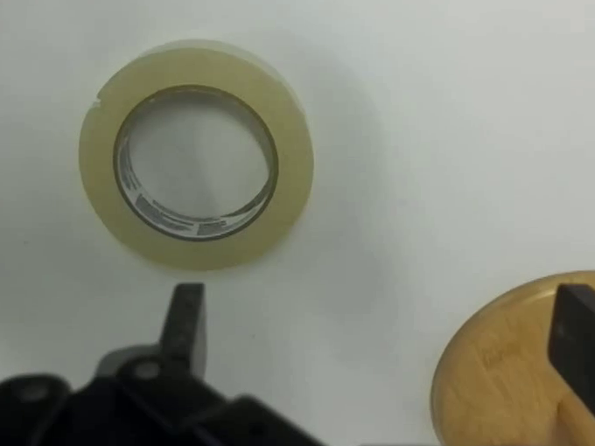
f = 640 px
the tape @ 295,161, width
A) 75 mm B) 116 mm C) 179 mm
B)
